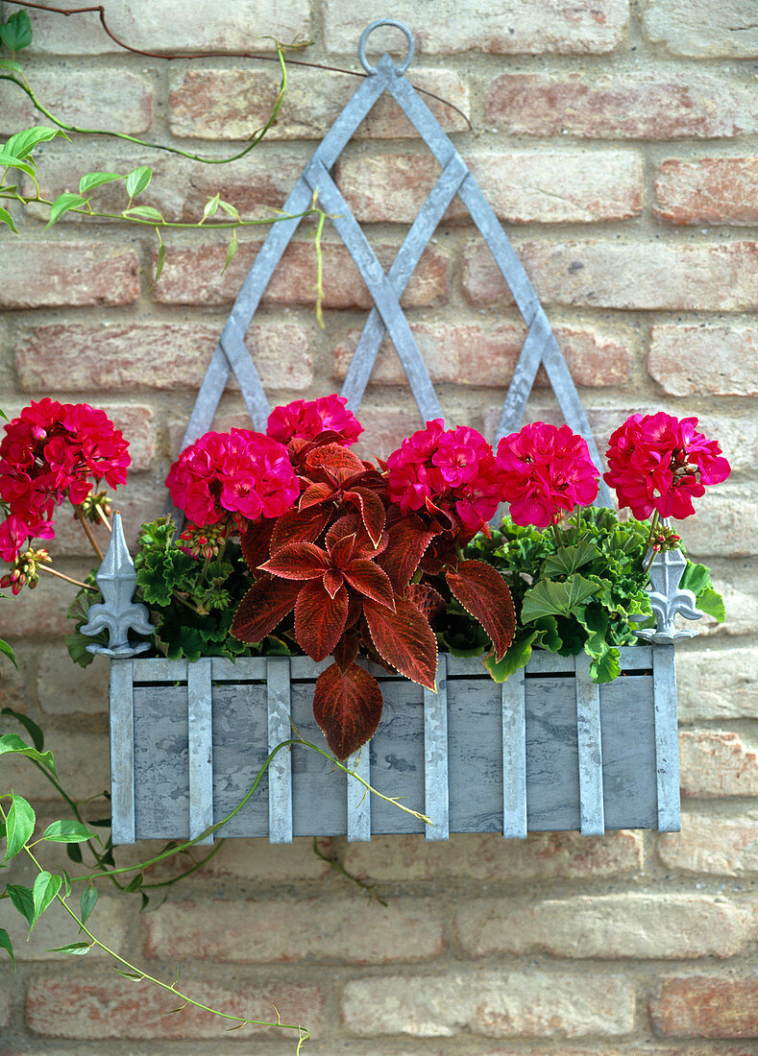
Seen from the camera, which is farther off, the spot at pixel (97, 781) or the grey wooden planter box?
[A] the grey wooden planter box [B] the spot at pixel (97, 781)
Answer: B
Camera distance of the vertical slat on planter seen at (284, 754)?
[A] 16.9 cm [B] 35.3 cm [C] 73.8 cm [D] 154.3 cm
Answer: C
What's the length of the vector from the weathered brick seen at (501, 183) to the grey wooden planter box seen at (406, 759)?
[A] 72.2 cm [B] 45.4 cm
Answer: B
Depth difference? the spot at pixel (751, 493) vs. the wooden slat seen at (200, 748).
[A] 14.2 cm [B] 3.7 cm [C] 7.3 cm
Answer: A
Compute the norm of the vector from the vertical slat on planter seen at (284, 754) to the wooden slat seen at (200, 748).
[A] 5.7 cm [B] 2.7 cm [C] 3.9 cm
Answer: A
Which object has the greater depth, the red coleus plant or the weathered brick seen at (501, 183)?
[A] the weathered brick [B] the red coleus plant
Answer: A
